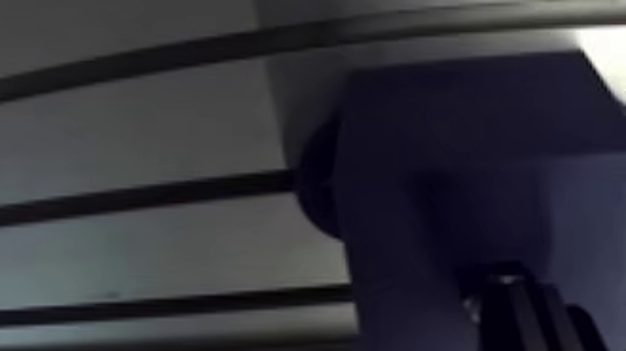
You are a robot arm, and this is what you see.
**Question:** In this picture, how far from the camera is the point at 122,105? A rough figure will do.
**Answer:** 24cm.

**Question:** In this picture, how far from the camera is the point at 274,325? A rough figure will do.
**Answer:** 28cm.

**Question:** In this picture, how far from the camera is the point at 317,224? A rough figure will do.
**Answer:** 24cm.

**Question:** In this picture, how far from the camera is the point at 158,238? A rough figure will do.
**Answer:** 27cm.

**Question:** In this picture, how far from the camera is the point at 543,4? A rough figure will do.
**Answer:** 22cm.

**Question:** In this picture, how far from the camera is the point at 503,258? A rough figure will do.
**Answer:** 17cm.

